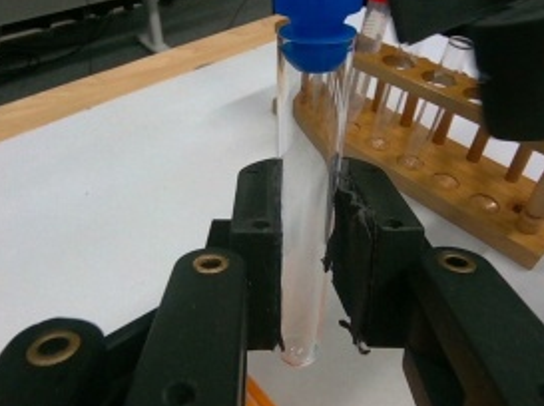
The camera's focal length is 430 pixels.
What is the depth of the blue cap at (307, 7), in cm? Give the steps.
Actual span ≈ 1.2 cm
Edge pixels: (275, 7), (359, 7)
Span in pixels = 359 − 275 = 84 px
Distance = focal length × actual span / span in pixels = 430 × 1.2 / 84 = 6.1 cm
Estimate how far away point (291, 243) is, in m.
0.093
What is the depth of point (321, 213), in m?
0.087
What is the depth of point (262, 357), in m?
0.228
